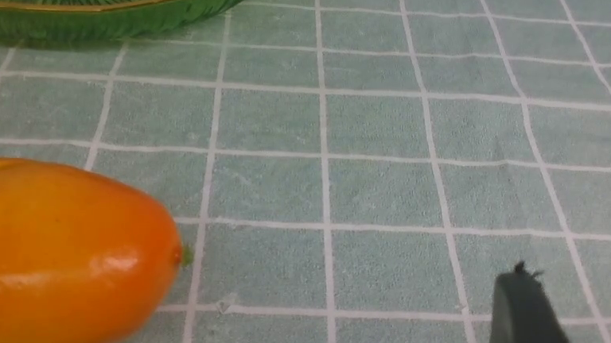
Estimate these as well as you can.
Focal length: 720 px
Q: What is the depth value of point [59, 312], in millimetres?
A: Approximately 193 millimetres.
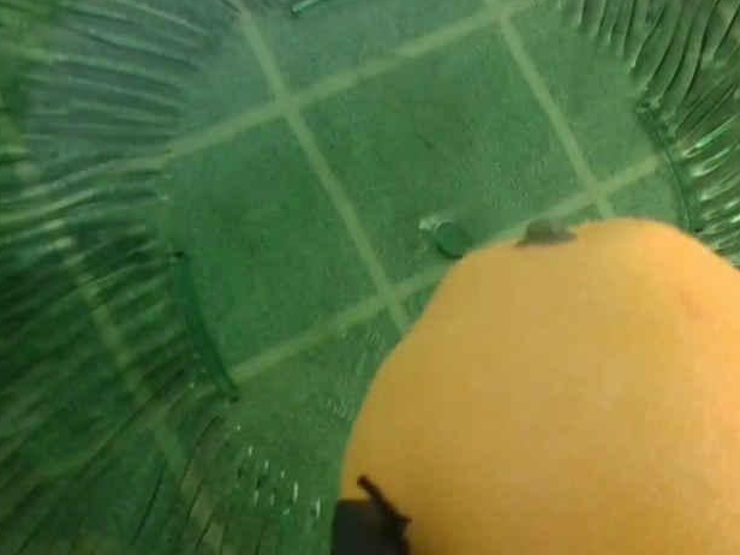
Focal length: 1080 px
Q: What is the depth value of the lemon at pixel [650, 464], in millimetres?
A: Approximately 104 millimetres.
